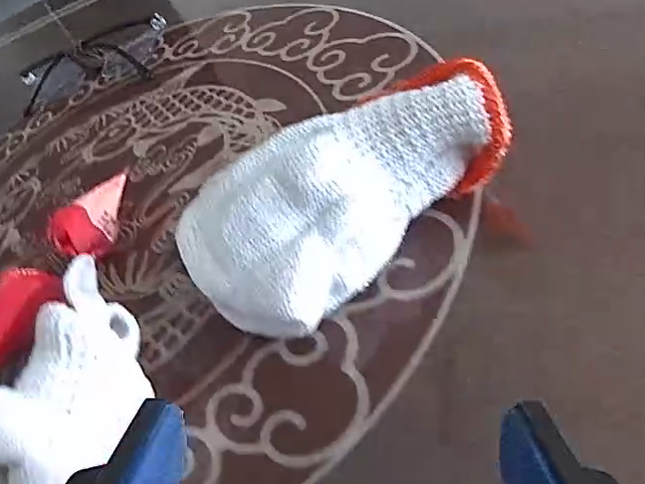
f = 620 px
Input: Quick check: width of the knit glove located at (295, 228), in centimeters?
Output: Just about 5 centimeters.
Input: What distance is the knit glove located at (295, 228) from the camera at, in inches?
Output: Close to 7 inches.
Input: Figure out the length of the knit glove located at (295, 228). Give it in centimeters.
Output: It's about 11 centimeters long.
